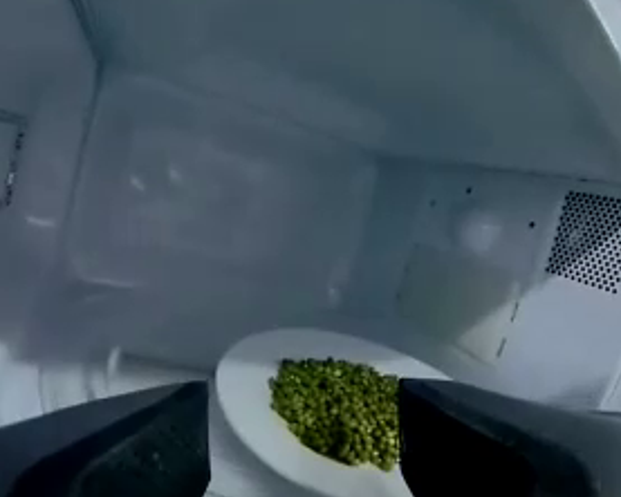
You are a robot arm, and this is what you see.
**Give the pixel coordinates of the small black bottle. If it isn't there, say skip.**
skip

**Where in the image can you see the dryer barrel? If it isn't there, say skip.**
skip

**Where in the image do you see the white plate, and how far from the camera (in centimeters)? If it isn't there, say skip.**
x=252, y=401, 15.1 cm

